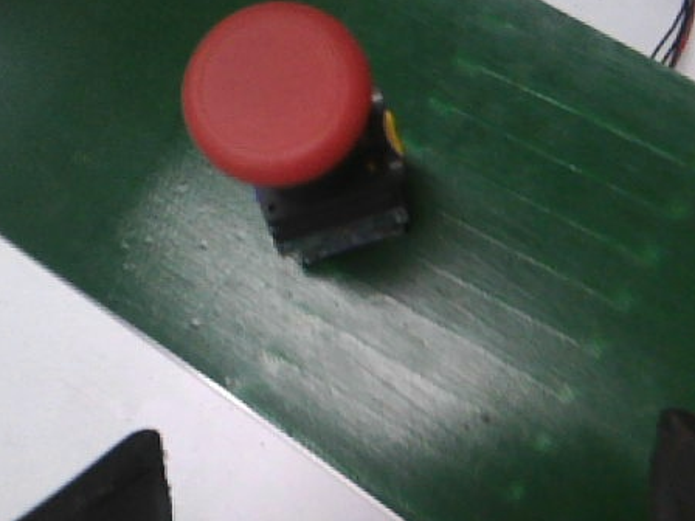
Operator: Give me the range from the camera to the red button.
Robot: That's 6.1 inches.
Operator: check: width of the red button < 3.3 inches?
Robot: yes
